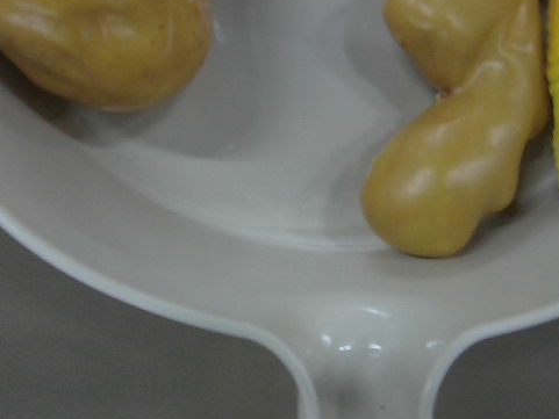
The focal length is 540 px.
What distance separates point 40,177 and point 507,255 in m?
0.127

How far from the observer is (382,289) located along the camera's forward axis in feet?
0.475

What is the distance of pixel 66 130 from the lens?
0.168m

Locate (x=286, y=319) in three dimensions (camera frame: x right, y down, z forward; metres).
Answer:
(0.002, 0.028, 0.134)

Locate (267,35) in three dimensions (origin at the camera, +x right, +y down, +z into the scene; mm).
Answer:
(-4, -55, 175)

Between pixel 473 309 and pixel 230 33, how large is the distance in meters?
0.112

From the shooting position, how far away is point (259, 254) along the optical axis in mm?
165

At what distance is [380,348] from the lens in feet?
0.428

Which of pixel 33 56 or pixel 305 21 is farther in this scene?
pixel 305 21

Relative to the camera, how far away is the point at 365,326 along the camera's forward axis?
5.30 inches

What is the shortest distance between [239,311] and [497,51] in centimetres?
10.0

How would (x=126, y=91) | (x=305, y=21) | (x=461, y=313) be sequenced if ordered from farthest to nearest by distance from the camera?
1. (x=305, y=21)
2. (x=126, y=91)
3. (x=461, y=313)

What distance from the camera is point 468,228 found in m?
0.155

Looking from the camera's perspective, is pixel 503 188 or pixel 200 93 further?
pixel 200 93

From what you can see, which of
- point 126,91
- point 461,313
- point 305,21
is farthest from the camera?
point 305,21

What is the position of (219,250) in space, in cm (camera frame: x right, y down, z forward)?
(-1.8, 1.2, 16.1)

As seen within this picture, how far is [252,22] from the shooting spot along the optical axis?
175 millimetres

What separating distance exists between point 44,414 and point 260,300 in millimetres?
106

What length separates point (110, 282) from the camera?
0.120 metres

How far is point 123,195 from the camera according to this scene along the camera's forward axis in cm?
16.4

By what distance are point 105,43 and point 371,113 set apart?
0.270ft

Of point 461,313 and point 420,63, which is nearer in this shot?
point 461,313

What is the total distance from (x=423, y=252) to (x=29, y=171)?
109 mm
